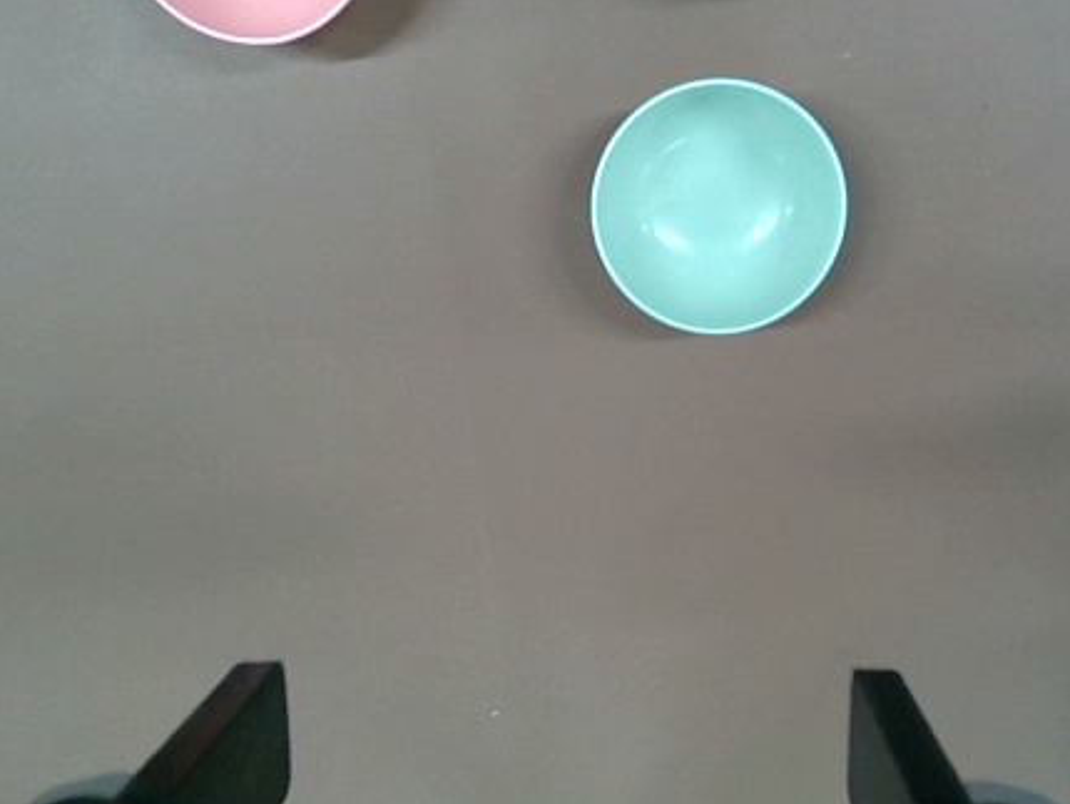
(1) Splitting the image down the middle and listing items per half, on which half's list, right or left, does the green bowl at pixel 720,180 appear?
Solution: Right
(2) To get the green bowl at pixel 720,180 more centred, should the arm rotate the camera a bit right?
Solution: Yes
